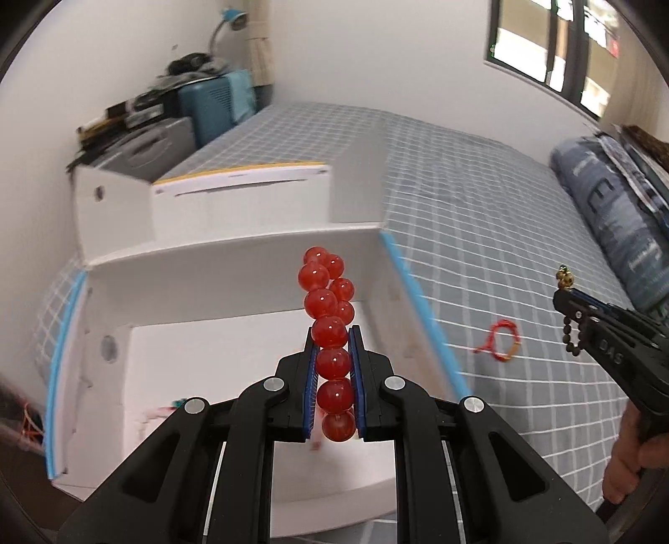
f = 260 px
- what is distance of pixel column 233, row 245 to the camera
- 229 millimetres
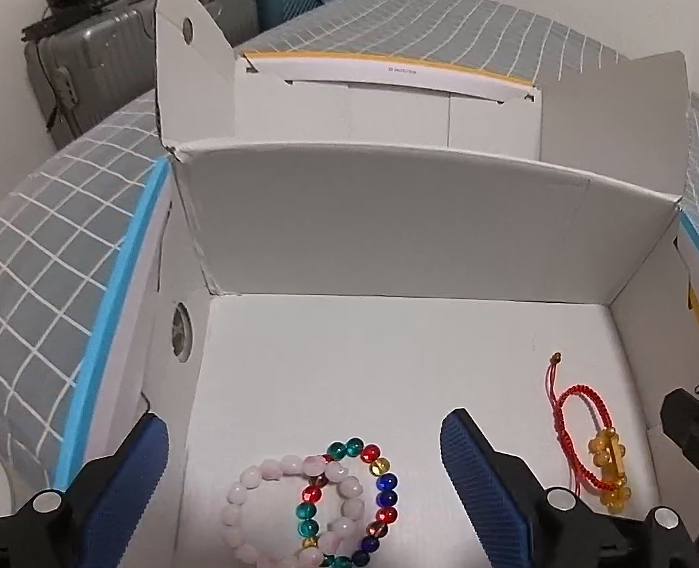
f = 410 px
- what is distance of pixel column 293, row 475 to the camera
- 211 millimetres
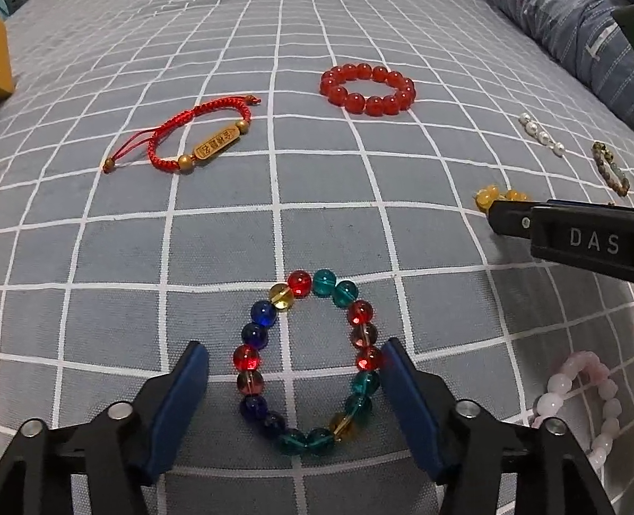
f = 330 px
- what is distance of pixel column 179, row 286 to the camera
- 126 millimetres
